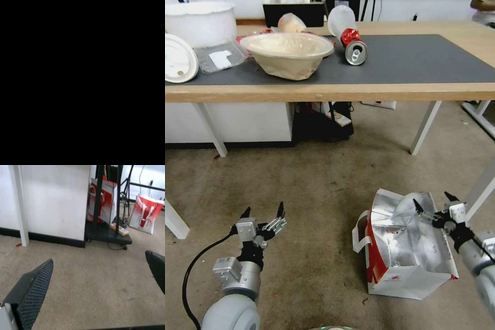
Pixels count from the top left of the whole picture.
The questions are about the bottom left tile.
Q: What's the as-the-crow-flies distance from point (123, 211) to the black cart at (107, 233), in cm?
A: Approx. 109.5 centimetres
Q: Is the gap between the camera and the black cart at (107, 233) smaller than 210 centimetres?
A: Yep
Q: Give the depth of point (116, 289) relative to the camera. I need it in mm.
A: Approx. 635 millimetres
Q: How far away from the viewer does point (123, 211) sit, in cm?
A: Approx. 188.7 centimetres
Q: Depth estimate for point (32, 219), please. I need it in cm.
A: Approx. 84.9 centimetres
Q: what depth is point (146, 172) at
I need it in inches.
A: Approx. 97.2 inches
